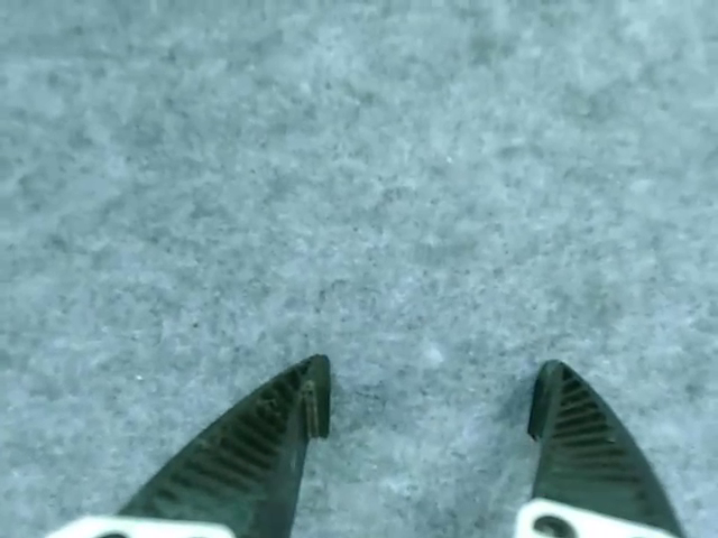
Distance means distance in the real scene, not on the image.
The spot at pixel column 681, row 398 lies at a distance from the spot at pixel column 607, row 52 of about 83 mm.
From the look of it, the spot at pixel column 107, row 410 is 128 mm from the camera.
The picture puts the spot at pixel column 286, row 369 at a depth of 111 mm.
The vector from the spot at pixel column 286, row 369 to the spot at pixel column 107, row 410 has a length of 53 mm.
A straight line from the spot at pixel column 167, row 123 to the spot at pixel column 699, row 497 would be 156 mm long.
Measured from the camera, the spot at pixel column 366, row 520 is 126 mm away.
